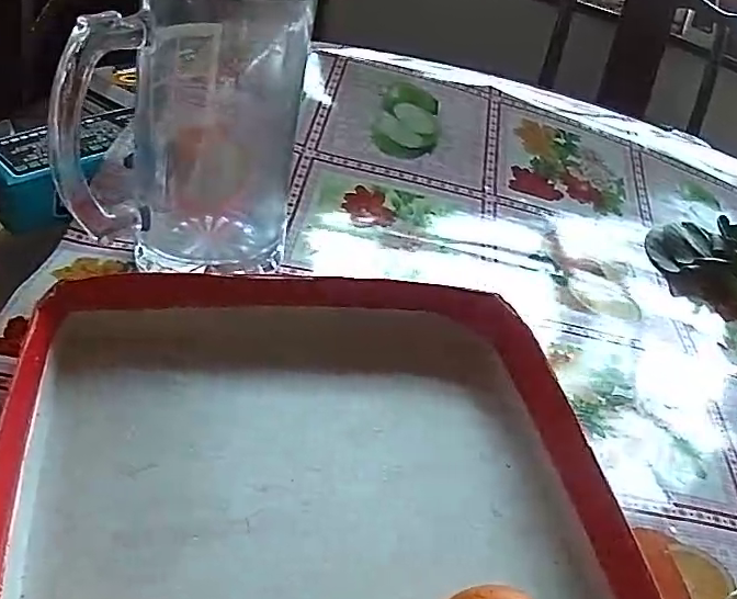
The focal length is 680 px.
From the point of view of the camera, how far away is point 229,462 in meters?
0.237

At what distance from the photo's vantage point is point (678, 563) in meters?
0.234

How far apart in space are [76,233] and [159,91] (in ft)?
0.392

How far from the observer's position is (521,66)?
155.0cm

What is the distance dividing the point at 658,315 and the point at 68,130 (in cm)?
33.9

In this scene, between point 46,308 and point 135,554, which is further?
point 46,308

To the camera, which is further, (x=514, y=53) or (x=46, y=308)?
(x=514, y=53)

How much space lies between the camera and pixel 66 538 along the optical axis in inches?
7.77

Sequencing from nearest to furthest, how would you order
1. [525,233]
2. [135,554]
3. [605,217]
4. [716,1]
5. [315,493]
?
[135,554] → [315,493] → [525,233] → [605,217] → [716,1]

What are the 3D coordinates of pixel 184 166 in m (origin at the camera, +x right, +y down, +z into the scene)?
(-0.083, -0.064, 0.302)

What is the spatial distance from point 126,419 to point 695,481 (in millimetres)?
249

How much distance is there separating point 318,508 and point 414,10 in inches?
61.05

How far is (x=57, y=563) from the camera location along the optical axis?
0.619 ft

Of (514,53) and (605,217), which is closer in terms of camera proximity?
(605,217)

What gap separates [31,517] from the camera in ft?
0.660

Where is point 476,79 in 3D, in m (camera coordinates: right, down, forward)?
(0.088, -0.189, 0.547)

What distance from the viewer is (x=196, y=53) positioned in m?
0.273

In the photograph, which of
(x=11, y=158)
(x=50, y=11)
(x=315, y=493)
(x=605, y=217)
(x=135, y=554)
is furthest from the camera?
(x=50, y=11)

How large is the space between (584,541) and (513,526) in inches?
1.06

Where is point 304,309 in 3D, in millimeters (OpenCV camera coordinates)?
(-28, 4, 299)

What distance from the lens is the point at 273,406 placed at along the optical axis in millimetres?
264

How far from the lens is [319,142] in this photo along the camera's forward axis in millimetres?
458

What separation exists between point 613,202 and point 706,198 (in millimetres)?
110
